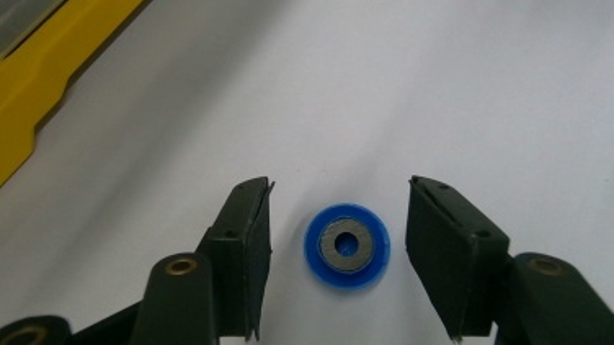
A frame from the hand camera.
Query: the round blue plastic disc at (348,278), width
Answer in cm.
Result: 2.8 centimetres
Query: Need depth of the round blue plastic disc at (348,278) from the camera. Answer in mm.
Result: 116 millimetres
